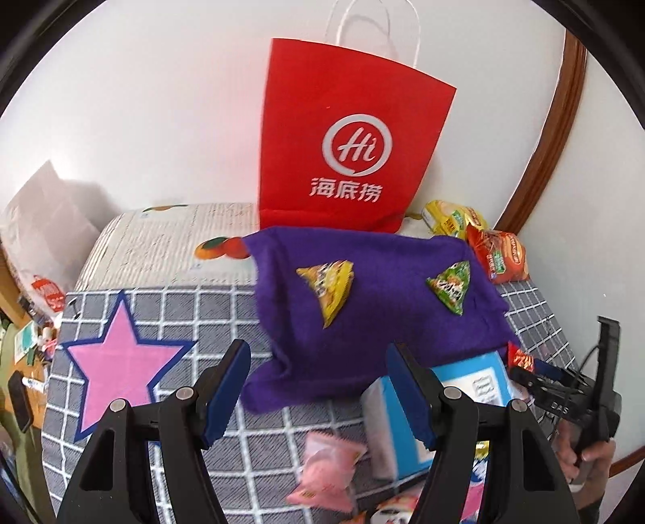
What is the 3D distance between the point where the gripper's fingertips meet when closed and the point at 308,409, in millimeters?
117

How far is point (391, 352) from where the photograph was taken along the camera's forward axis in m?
0.105

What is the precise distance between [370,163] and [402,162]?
0.046m

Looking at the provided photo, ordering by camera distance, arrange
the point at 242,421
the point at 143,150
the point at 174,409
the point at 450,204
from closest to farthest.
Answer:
1. the point at 174,409
2. the point at 242,421
3. the point at 143,150
4. the point at 450,204

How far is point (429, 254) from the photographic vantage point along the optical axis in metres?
0.368

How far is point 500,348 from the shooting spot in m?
0.257

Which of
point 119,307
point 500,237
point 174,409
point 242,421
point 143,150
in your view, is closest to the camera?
point 174,409

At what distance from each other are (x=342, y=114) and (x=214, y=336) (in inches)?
10.82

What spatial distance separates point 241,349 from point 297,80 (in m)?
0.247

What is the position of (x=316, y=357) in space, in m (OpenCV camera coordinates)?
(-0.001, 0.078, 0.243)

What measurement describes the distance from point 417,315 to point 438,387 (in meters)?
0.242

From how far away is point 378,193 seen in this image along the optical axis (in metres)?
0.317

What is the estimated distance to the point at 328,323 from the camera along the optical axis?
266mm

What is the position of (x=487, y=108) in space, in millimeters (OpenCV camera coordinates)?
(351, -354, 325)

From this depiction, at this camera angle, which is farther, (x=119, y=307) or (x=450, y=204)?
(x=450, y=204)

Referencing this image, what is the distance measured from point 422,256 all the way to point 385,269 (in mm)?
75

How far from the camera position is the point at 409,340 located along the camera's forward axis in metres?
0.274

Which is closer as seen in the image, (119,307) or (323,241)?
(119,307)

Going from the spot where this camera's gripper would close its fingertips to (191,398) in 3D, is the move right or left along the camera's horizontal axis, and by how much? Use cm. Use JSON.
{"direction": "left", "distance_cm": 4.2}

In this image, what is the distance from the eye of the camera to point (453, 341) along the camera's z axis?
0.924 ft

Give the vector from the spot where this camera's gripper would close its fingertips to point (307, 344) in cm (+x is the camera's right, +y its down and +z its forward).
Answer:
(-1.0, 3.2, 12.0)

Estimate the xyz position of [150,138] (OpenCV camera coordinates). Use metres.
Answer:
(-0.263, -0.223, 0.275)

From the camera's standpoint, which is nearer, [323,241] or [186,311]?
[186,311]

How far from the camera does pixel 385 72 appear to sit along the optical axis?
0.188 metres

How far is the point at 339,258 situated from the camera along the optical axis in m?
0.333

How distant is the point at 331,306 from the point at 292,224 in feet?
0.462

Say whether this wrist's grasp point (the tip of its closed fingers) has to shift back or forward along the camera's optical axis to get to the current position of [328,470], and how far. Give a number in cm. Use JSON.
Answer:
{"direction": "forward", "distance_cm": 1.9}
